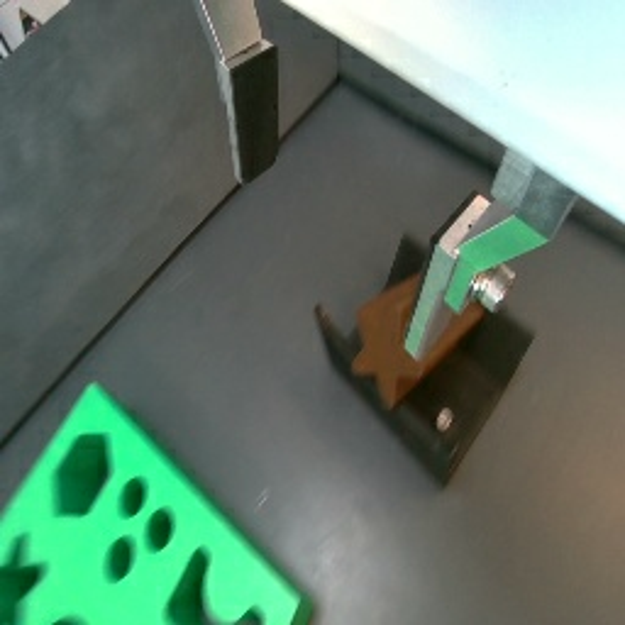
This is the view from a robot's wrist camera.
The estimated depth of the spot at pixel column 604, row 318 from the camera is 12.1 inches.
The camera is separated from the spot at pixel column 289, row 426 by 13.1 inches.
Along the optical axis, the spot at pixel column 64, row 457 is offset behind the spot at pixel column 562, row 538 by 2.2 inches.
The range from the camera to the spot at pixel column 533, row 572 is 10.0 inches.
In this photo, of the spot at pixel column 582, row 589 and the spot at pixel column 482, row 164, the one closer to the camera is the spot at pixel column 582, row 589.
The spot at pixel column 604, row 318 and the spot at pixel column 533, row 572 sit about 6.5 inches from each other.
